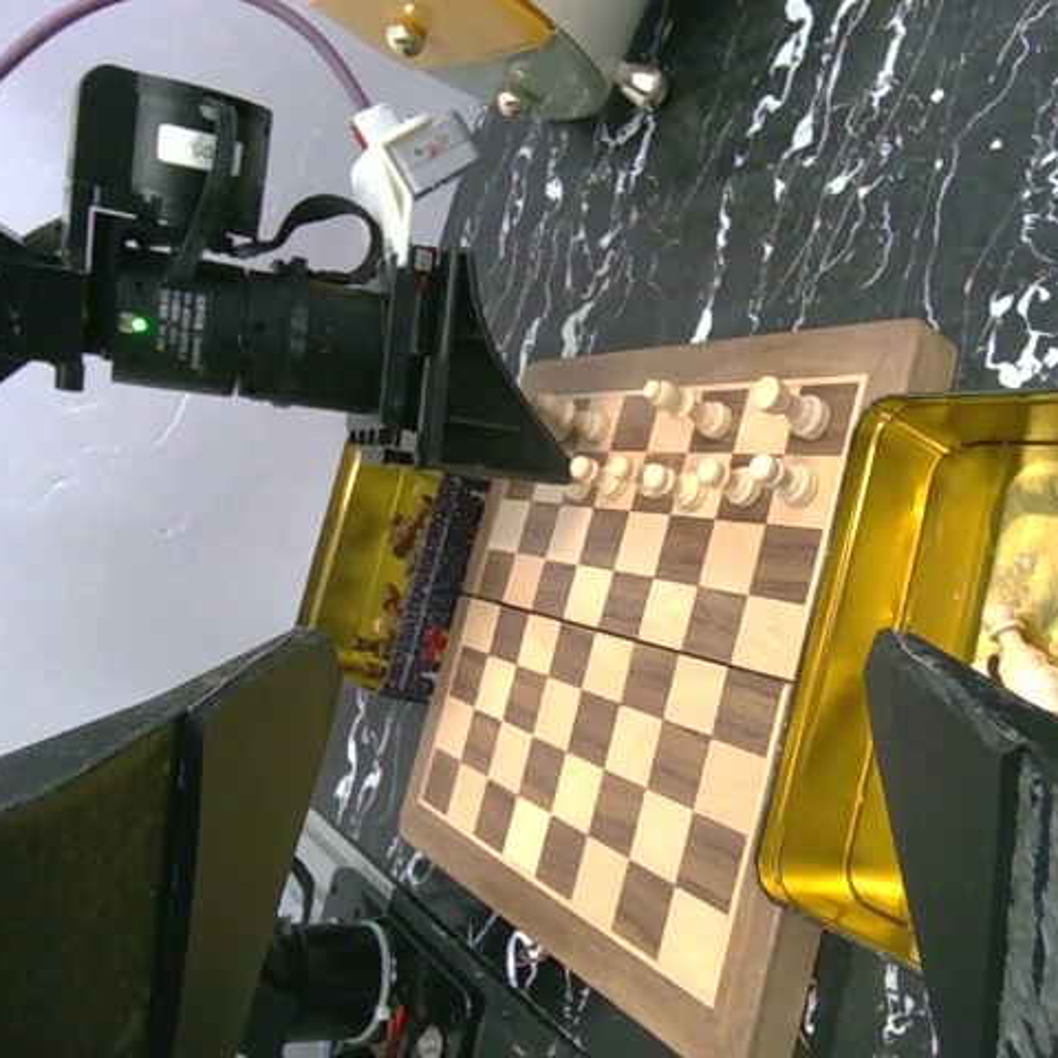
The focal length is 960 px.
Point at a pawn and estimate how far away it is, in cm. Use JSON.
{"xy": [776, 397], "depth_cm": 35.9}
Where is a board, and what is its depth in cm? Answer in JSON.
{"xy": [633, 616], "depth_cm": 43.6}
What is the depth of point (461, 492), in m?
0.56
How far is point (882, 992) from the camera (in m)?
0.32
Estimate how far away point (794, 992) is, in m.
0.34
